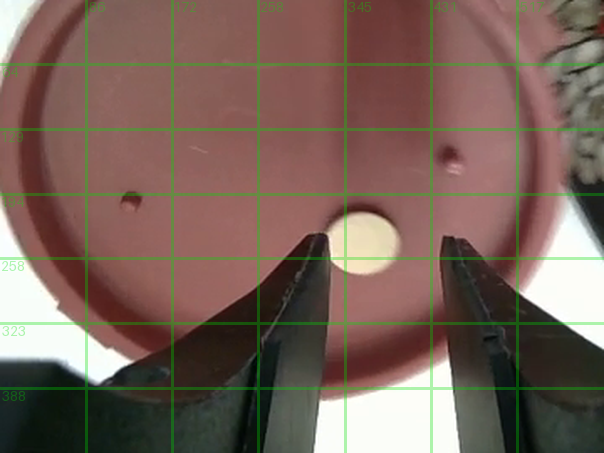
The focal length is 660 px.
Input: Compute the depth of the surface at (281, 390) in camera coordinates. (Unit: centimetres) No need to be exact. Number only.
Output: 8
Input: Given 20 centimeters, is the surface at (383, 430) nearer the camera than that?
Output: no
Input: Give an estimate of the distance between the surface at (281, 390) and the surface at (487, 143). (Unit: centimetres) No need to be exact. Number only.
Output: 11
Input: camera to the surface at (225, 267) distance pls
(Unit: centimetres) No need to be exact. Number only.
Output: 19
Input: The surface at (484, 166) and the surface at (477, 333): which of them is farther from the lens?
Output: surface at (484, 166)
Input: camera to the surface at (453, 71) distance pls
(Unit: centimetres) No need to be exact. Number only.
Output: 16
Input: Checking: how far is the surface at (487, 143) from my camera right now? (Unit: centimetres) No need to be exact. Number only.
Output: 17
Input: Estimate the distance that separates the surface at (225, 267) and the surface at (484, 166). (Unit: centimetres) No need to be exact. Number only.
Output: 8
